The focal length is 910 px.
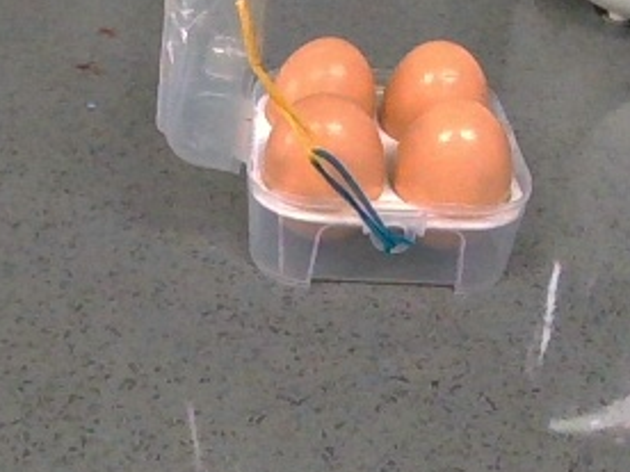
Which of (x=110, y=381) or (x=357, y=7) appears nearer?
(x=110, y=381)

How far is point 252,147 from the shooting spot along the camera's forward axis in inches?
12.51

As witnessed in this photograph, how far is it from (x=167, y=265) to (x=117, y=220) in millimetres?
35

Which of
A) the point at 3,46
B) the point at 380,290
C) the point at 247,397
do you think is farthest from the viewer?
the point at 3,46

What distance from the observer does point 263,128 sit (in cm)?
32.4

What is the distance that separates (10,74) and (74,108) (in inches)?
2.00

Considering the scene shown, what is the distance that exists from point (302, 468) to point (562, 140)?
0.780 ft

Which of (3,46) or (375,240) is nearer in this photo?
(375,240)

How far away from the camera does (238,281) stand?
330mm

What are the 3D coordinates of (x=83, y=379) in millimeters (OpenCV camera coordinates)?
(-73, 45, 284)

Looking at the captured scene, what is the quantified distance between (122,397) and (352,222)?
0.311 feet

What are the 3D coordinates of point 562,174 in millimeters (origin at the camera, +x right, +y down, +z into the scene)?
(110, -28, 410)

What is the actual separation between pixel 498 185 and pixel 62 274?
15.7 centimetres

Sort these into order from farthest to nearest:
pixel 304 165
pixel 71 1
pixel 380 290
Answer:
pixel 71 1
pixel 380 290
pixel 304 165

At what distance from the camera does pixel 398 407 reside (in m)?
0.288

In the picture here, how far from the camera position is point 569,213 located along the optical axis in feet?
1.266

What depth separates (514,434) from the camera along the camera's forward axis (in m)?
0.282

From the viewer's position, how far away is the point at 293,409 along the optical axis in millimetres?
283

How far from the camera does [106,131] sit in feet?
1.345

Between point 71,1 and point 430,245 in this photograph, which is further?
point 71,1

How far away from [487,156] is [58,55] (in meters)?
0.257

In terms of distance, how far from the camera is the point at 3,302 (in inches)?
12.23

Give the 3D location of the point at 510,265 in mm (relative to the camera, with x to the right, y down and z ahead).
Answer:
(74, 11, 352)
